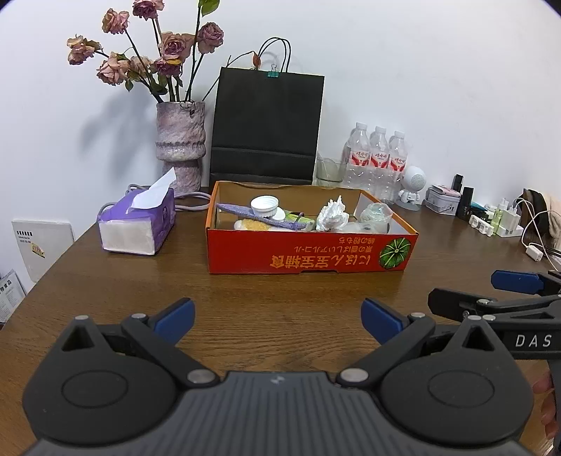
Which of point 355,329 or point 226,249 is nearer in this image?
point 355,329

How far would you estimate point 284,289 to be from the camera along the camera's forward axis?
35.4 centimetres

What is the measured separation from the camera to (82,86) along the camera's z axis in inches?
22.16

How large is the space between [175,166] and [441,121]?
83.9 centimetres

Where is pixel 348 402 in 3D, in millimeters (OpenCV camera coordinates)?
(16, 37, 49)

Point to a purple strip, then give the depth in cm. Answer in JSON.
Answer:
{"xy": [241, 212], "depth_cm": 38.8}

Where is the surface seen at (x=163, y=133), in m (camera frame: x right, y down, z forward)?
(-0.280, -0.250, 0.561)

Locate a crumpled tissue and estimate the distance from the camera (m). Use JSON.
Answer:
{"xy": [331, 214], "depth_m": 0.425}

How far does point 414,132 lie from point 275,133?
0.469 metres

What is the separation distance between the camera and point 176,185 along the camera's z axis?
632mm

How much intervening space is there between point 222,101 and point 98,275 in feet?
1.517

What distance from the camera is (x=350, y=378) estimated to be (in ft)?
0.192

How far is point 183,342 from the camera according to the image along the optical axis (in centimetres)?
25.2

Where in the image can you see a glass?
(329, 172)

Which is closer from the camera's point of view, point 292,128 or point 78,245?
point 78,245

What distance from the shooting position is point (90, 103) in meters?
0.596

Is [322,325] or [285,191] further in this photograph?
[285,191]

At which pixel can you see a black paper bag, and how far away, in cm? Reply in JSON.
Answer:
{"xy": [266, 130], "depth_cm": 59.4}

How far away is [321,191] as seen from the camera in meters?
0.573

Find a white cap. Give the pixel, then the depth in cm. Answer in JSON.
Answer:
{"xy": [264, 205], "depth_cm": 39.0}

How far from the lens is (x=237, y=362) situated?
0.789ft

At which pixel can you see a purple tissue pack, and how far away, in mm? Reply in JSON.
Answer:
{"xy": [138, 225], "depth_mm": 360}

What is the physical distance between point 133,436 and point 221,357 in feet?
0.746
